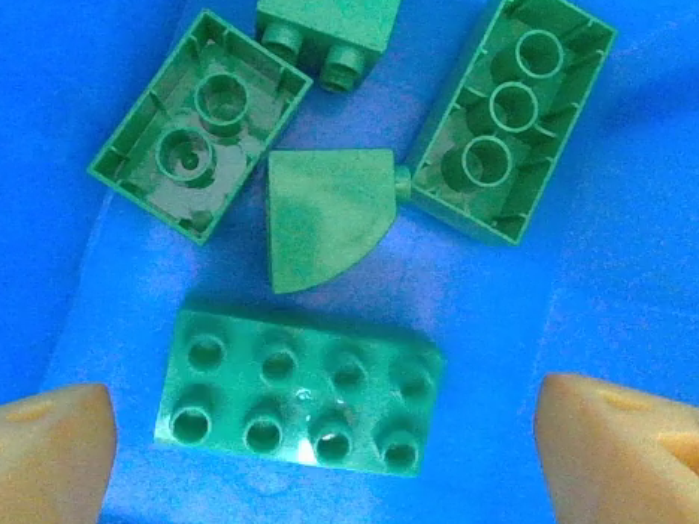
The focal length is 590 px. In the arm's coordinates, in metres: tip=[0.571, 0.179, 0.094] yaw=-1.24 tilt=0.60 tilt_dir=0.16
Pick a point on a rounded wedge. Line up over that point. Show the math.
Rounded wedge: at (324, 217)
Going straight down, the gripper lands at: (302, 365)
Offset right in the image ≈ 0.004 m
Offset up in the image ≈ 0.034 m
Image right, in the arm's axes = (cos(yaw), sin(yaw)) = (cos(-1.24), sin(-1.24)) = (0.325, -0.946)
Image up, in the arm's axes = (-sin(yaw), cos(yaw)) = (0.946, 0.325)
Move = offset right × image right + offset up × image up = 0.004 × (0.325, -0.946) + 0.034 × (0.946, 0.325) = (0.033, 0.007) m
New position = tip + move = (0.571, 0.179) + (0.033, 0.007) = (0.604, 0.186) m
Distance to move = √(0.033² + 0.007²) = 0.034 m
Lined up already (within 0.02 m)? 0.034 ≥ 0.02, so no
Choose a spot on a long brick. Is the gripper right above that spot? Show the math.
Long brick: at (303, 402)
Going straight down, the gripper lands at: (302, 365)
Offset right in the image ≈ 0.000 m
Offset up in the image ≈ -0.009 m
Image right, in the arm's axes = (cos(yaw), sin(yaw)) = (cos(-1.24), sin(-1.24)) = (0.325, -0.946)
Image up, in the arm's axes = (-sin(yaw), cos(yaw)) = (0.946, 0.325)
Move = offset right × image right + offset up × image up = 0.000 × (0.325, -0.946) + (-0.009) × (0.946, 0.325) = (-0.009, -0.003) m
New position = tip + move = (0.571, 0.179) + (-0.009, -0.003) = (0.562, 0.176) m
Distance to move = √((-0.009)² + (-0.003)²) = 0.009 m
Lined up (within 0.02 m)? 0.009 < 0.02, so yes
